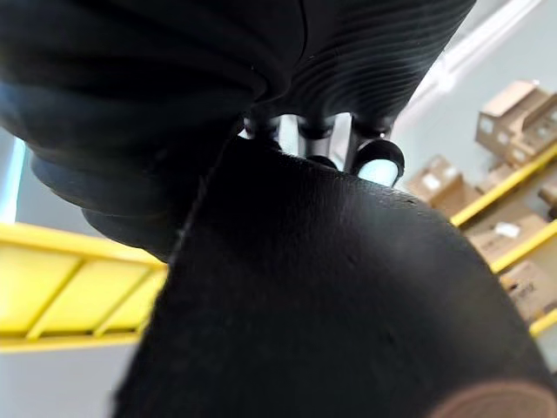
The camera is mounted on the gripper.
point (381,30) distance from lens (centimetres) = 7.7
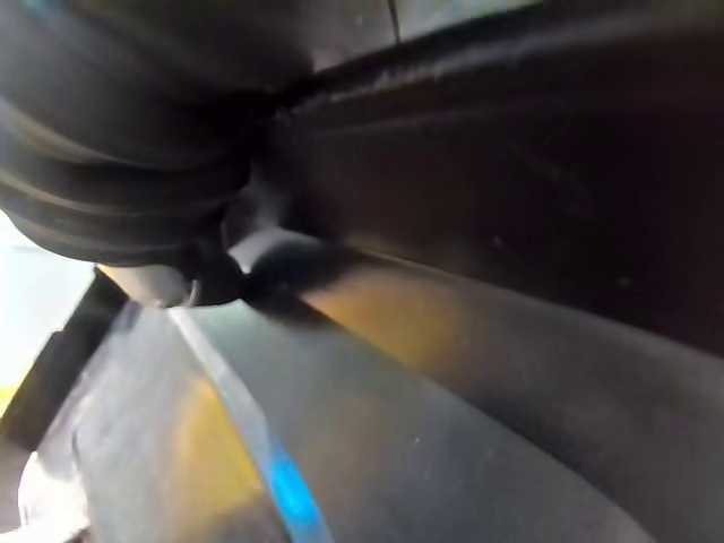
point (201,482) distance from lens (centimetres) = 7.8
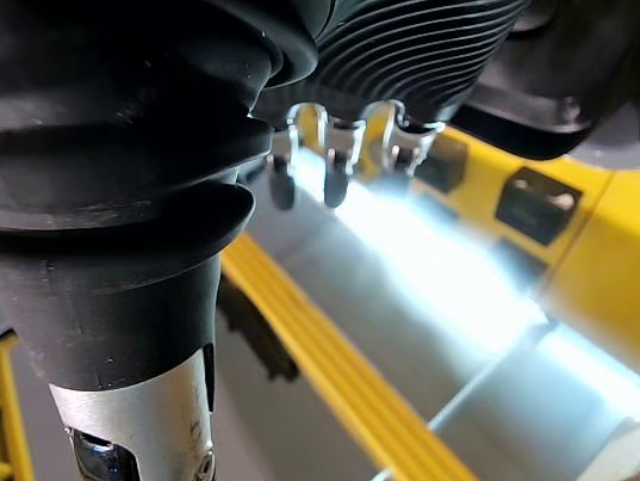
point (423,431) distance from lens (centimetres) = 41.9
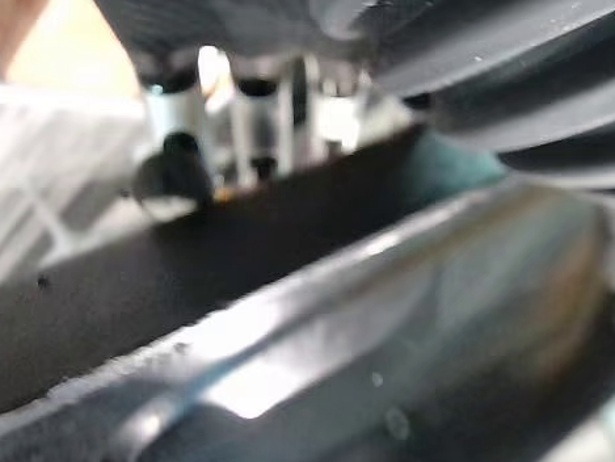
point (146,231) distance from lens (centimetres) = 10.2
